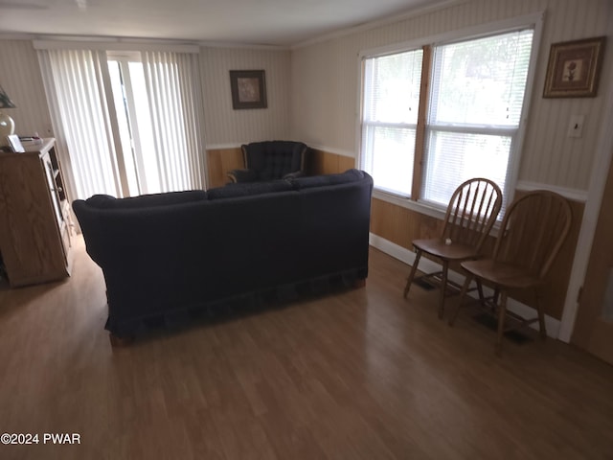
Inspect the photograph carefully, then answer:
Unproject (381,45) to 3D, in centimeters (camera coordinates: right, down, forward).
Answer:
(74, -182, 364)

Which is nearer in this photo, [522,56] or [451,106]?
[522,56]

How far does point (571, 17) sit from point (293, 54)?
3954 millimetres

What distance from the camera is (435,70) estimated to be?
3.13 meters

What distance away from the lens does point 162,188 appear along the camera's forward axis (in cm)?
527

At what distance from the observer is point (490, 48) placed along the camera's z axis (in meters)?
2.63

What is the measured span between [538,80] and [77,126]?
4.86 m

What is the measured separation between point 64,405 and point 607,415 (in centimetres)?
288

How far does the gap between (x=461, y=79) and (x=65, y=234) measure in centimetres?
404

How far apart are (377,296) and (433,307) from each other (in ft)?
1.48

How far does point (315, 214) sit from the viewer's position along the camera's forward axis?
9.37 ft

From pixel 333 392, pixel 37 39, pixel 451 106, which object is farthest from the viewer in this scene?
pixel 37 39

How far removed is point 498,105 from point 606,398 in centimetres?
192

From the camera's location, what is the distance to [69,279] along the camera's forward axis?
3.56 meters

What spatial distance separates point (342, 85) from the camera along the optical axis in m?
4.36

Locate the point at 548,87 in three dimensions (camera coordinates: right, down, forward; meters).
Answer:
(1.50, -0.88, 2.29)

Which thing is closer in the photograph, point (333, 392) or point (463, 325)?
point (333, 392)

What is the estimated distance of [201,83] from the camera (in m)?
5.09

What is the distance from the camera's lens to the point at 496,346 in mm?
2350

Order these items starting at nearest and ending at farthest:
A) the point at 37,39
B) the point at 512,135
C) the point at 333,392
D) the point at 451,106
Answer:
the point at 333,392 < the point at 512,135 < the point at 451,106 < the point at 37,39

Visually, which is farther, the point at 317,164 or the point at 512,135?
the point at 317,164

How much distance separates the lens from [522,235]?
8.49 feet

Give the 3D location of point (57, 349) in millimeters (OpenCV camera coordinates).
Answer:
(-1704, 818, 2535)
